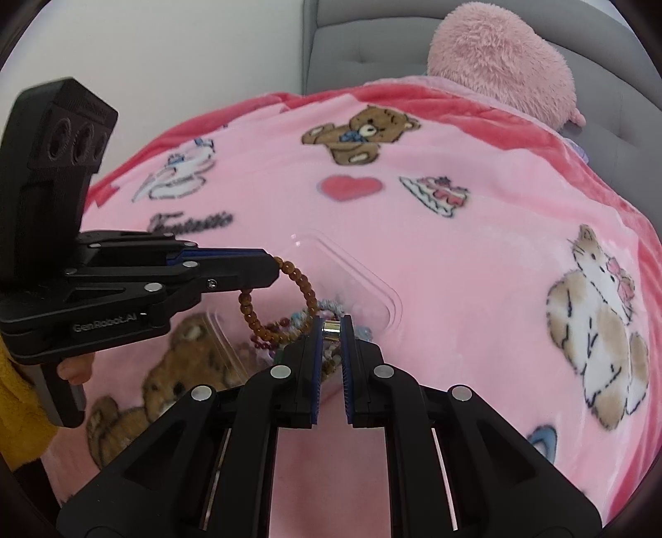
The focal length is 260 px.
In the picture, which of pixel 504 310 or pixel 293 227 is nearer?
pixel 504 310

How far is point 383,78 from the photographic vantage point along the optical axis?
0.670 meters

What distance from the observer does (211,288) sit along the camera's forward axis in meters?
0.110

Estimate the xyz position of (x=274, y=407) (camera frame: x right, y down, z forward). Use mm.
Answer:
(-16, 44, 67)

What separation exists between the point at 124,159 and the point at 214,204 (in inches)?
24.74

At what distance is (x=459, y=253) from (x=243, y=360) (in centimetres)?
22.1

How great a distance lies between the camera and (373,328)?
19.3cm

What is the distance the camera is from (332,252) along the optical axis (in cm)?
24.9

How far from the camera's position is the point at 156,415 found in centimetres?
14.7

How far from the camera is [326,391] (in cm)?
16.5

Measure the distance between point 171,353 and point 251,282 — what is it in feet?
0.463

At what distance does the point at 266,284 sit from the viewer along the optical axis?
0.137m

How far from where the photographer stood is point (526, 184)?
11.46 inches

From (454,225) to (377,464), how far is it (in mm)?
246

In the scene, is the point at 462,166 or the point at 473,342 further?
the point at 462,166

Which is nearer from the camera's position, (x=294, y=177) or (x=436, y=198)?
(x=436, y=198)

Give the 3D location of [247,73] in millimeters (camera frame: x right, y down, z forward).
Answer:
(-319, -735, 756)

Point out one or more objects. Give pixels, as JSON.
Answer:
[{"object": "brown bead bracelet", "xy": [304, 289]}, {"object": "clear plastic tray", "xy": [372, 285]}]
